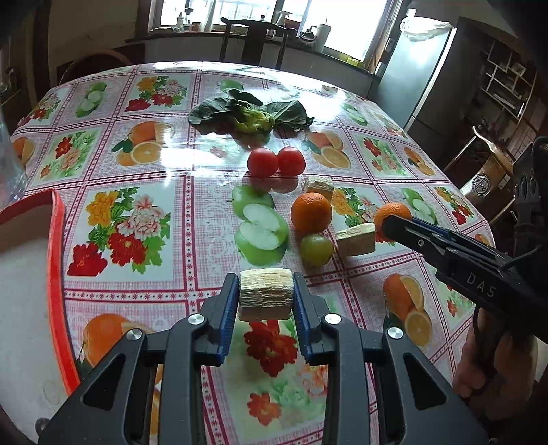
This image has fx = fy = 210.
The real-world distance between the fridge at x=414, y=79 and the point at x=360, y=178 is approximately 1416 mm.
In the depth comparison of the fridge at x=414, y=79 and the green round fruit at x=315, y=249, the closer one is the green round fruit.
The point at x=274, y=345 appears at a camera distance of 125 mm.
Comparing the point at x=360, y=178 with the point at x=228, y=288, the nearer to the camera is the point at x=228, y=288.
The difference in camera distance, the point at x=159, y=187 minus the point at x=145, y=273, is 48 mm.
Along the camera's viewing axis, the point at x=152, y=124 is 231 mm out.
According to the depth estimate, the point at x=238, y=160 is 228 mm from the camera.
